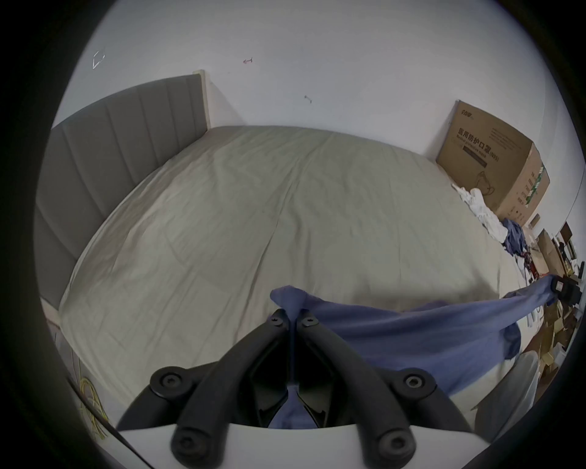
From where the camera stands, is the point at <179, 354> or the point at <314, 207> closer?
point at <179, 354>
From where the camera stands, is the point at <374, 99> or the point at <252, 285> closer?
point at <252, 285>
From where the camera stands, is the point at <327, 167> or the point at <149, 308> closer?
point at <149, 308>
